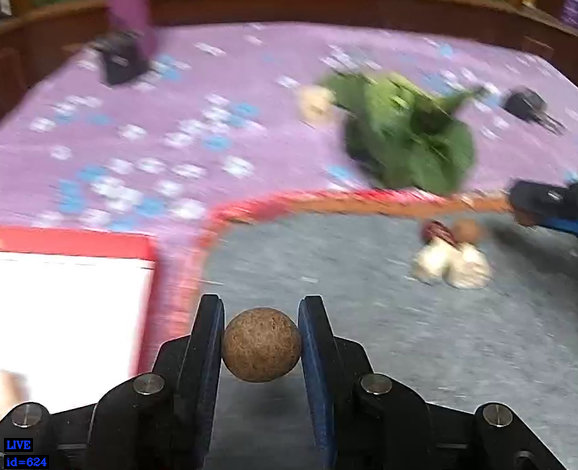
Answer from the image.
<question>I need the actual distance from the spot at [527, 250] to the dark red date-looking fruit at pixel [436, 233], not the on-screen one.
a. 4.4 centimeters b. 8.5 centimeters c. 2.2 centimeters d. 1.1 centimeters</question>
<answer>b. 8.5 centimeters</answer>
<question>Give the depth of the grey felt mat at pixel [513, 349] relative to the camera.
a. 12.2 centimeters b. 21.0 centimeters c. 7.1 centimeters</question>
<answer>b. 21.0 centimeters</answer>
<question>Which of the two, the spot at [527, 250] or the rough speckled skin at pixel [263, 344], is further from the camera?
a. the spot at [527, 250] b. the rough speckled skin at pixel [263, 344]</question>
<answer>a. the spot at [527, 250]</answer>
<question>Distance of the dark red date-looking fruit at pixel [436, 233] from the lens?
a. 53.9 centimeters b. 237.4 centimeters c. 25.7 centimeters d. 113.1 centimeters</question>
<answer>c. 25.7 centimeters</answer>
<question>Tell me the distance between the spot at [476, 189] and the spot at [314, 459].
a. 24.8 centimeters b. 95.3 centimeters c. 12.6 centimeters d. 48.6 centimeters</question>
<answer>a. 24.8 centimeters</answer>
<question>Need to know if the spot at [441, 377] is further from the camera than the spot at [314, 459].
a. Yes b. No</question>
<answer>a. Yes</answer>
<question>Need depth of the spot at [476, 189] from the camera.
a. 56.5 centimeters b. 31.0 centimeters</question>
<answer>b. 31.0 centimeters</answer>
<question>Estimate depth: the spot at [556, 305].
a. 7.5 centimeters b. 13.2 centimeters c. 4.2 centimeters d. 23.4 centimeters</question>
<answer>d. 23.4 centimeters</answer>
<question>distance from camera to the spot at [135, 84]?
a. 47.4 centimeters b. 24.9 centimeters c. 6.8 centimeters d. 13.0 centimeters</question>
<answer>a. 47.4 centimeters</answer>
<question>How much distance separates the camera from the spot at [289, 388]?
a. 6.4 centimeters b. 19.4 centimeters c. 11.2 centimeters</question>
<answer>b. 19.4 centimeters</answer>
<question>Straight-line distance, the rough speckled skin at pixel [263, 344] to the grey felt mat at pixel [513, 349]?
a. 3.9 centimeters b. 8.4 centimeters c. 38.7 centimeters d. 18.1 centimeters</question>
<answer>d. 18.1 centimeters</answer>
